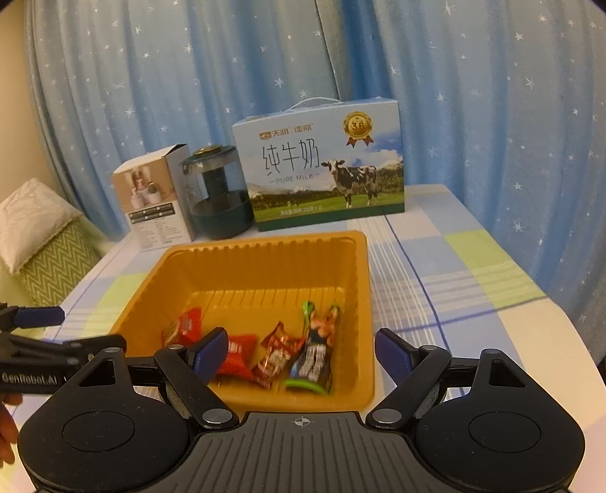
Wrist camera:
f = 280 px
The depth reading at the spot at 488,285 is 309 mm.
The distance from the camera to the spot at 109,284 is 467 mm.
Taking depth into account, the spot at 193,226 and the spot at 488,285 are 529 mm apart.
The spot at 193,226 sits 562 mm from the camera.
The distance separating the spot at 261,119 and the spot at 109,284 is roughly 413 mm.
